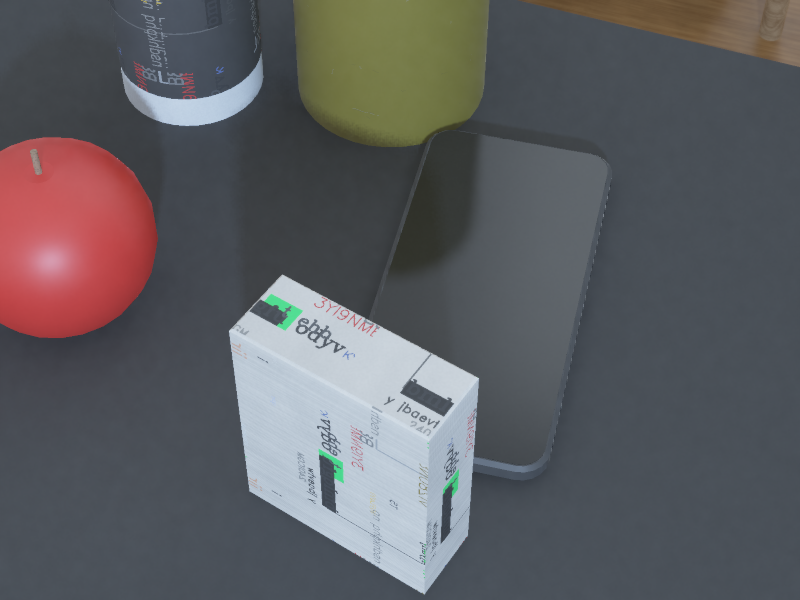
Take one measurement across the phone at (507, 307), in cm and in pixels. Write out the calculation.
Physical span: about 7.6 cm
Endpoints: (381, 279), (579, 323)
Span in the image = sqrt((579 - 381)^2 + (323 - 279)^2) = 203 px
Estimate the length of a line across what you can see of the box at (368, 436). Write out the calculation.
Physical span: about 9.1 cm
Endpoints: (232, 356), (470, 497)
Span in the image = sqrt((470 - 232)^2 + (497 - 356)^2) = 277 px
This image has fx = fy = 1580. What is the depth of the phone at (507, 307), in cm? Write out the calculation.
Depth = focal length * physical span / span in the image = 1580 * 7.6 / 203 = 59.2 cm
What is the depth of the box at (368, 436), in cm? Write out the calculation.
Depth = focal length * physical span / span in the image = 1580 * 9.1 / 277 = 51.9 cm
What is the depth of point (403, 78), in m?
0.62
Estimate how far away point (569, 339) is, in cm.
57.8
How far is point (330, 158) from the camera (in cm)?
64.8
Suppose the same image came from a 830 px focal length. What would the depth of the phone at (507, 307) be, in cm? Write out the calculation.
Depth = focal length * physical span / span in the image = 830 * 7.6 / 203 = 31.1 cm
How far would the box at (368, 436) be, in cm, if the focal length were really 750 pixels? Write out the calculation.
Depth = focal length * physical span / span in the image = 750 * 9.1 / 277 = 24.6 cm
